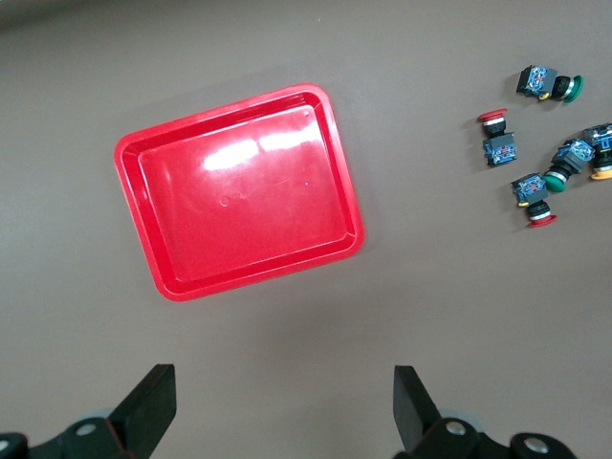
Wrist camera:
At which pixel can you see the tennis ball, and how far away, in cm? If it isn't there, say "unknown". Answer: unknown
Give a pixel on a red tray, and its distance along the optical axis in cm. If it isn't there, say "unknown". Answer: (239, 191), 57.7 cm
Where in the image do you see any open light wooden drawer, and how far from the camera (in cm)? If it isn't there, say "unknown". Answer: unknown
Roughly how far is the surface at (261, 357) from the surface at (152, 17) in the actual scene, in cm? Number only. Answer: 55.2
Point to any red buttons, then give the depth in cm. If it isn't there, say "unknown". Answer: (497, 143), 54.2 cm
Report the depth value at the surface at (191, 301). I need it in cm. Number only. Answer: 60.2
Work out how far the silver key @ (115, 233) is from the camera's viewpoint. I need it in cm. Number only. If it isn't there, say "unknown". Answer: unknown
